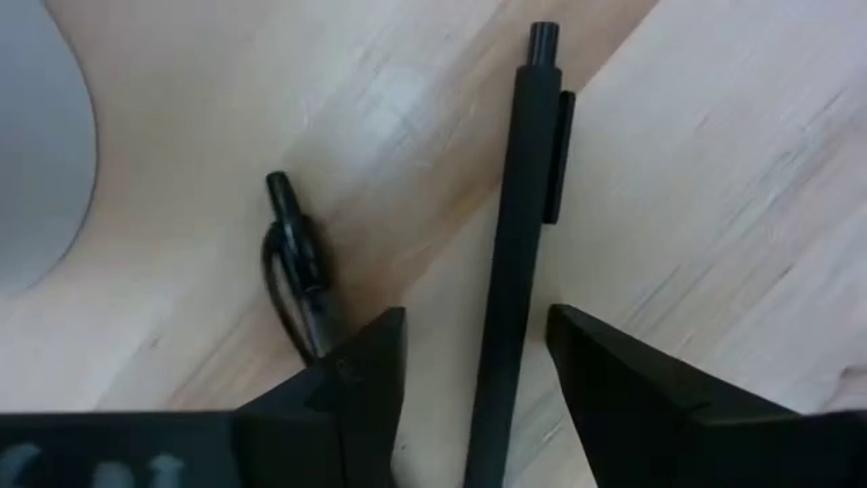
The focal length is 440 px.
Question: How do I reposition the tool tip sideways and up or down so it's aimed at the black pen at (515, 244)?
Answer: Right: 1 cm, up: 2 cm.

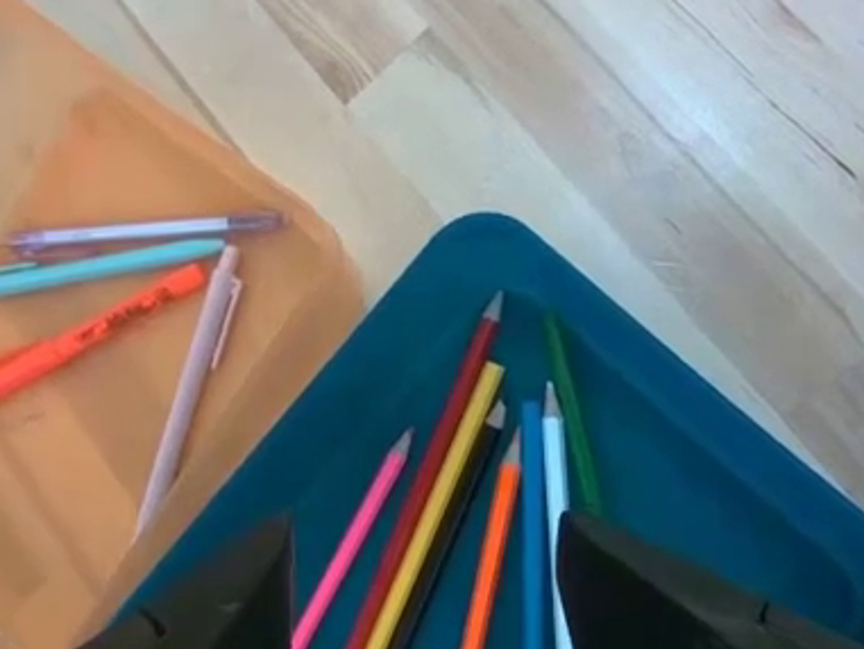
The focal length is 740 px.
Question: How do I reposition the tool tip sideways and up or down so it's aimed at the blue tray at (808, 568)?
Answer: Right: 14 cm, down: 8 cm.

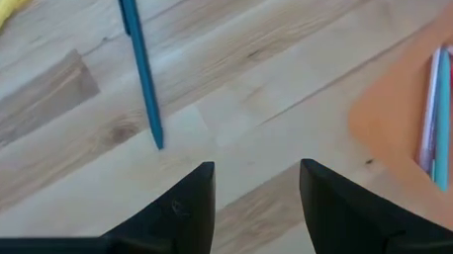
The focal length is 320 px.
Question: How do I reposition the tool tip sideways and up or down so it's aimed at the teal pen?
Answer: Left: 8 cm, up: 1 cm.

